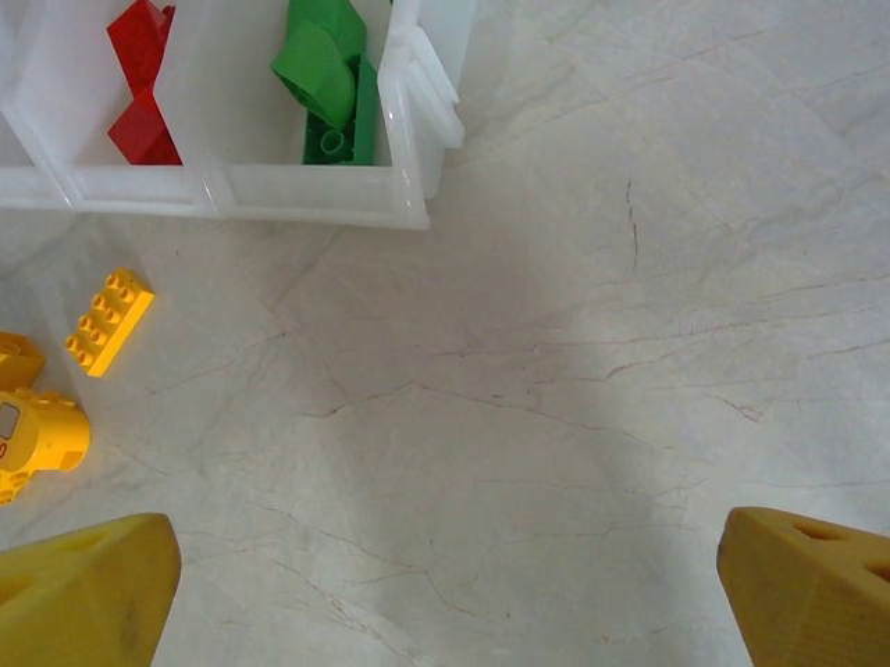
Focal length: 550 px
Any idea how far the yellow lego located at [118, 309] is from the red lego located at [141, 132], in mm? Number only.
107
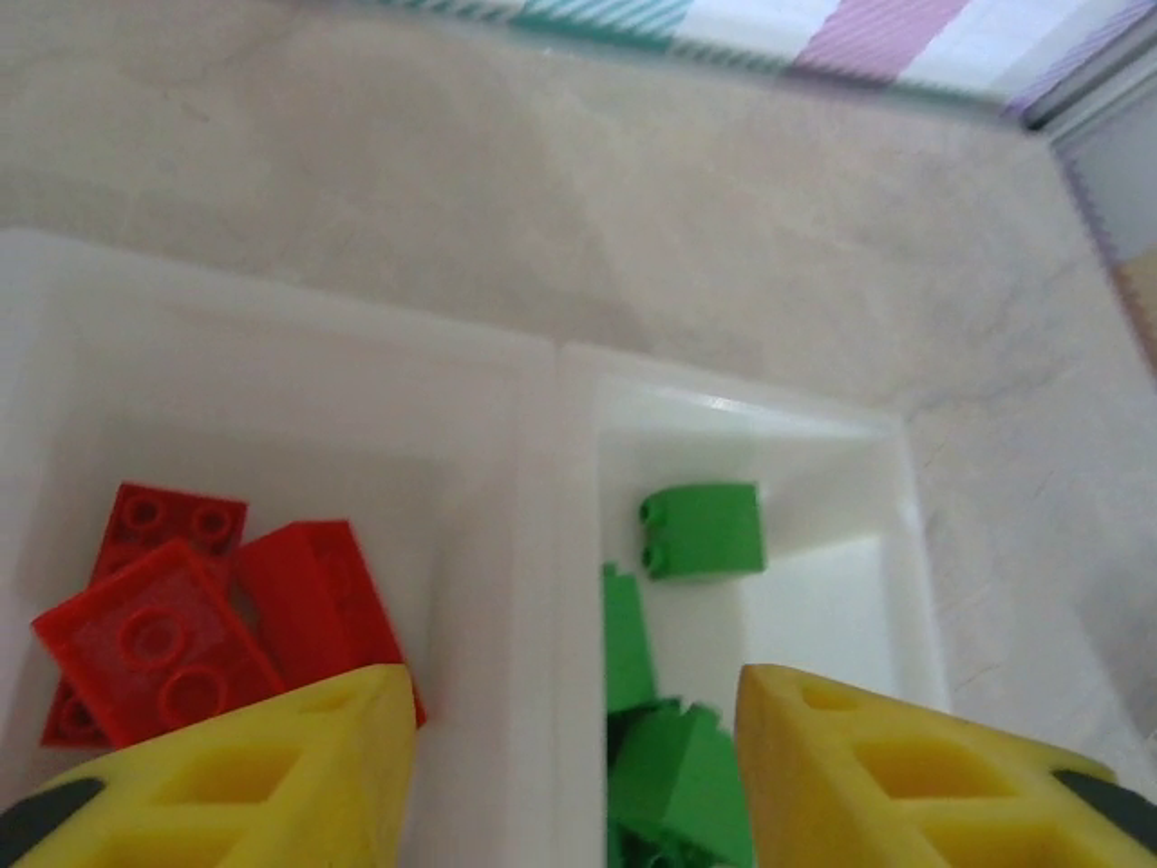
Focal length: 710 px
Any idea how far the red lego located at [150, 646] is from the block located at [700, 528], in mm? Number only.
163
